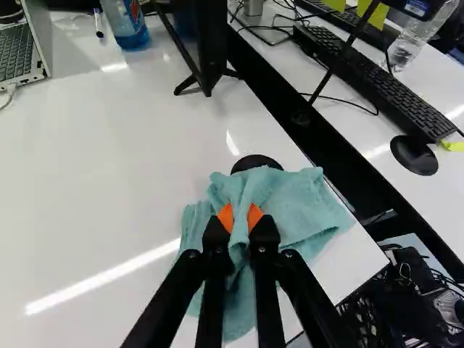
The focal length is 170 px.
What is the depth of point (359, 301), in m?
0.712
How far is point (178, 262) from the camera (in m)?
0.119
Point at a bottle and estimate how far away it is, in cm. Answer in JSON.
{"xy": [129, 25], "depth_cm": 37.4}
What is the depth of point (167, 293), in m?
0.098
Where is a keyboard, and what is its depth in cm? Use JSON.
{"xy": [377, 80], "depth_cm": 36.2}
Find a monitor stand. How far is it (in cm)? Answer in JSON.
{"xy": [208, 76], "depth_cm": 26.9}
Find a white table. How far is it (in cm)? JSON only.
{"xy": [109, 160], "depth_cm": 26.9}
